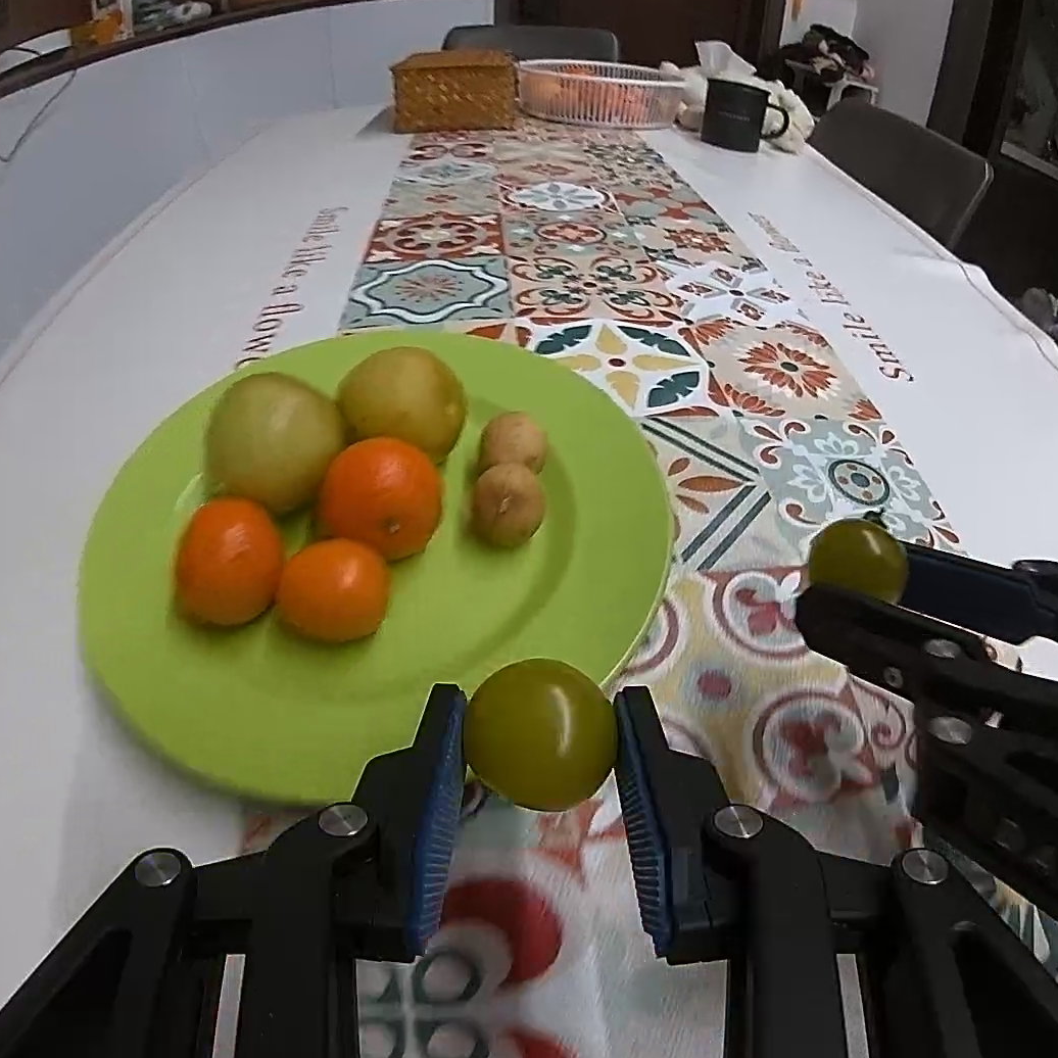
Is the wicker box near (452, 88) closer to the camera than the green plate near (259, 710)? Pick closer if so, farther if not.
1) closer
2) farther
2
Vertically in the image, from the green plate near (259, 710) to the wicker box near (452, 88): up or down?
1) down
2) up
2
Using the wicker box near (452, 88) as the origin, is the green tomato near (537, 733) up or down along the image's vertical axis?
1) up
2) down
2
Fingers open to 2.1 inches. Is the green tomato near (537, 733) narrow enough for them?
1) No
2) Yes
2
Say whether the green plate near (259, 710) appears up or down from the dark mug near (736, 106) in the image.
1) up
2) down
2
